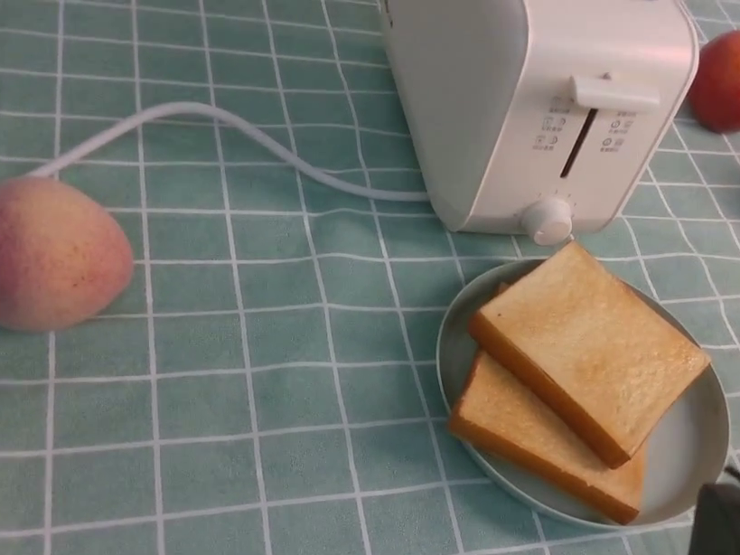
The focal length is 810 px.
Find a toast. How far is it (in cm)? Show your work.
Pixel: (569, 331)
Edge pixels: (518, 279), (662, 415)
Apparent size = sqrt((662 - 518)**2 + (415 - 279)**2) = 198 px
Actual size ~ 10.9 cm
Distance = focal length * actual size / apparent size = 810 * 10.9 / 198 = 44.6 cm
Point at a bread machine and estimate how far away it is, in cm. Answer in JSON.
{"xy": [541, 82], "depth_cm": 43.6}
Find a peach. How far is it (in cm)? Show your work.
Pixel: (48, 272)
Edge pixels: (35, 177), (54, 329)
Apparent size = sqrt((54 - 35)**2 + (329 - 177)**2) = 153 px
Actual size ~ 7.2 cm
Distance = focal length * actual size / apparent size = 810 * 7.2 / 153 = 38.1 cm
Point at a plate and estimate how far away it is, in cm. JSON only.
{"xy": [686, 444], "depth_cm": 48.5}
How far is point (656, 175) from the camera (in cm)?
64.2
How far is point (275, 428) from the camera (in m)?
0.429
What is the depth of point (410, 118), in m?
0.549
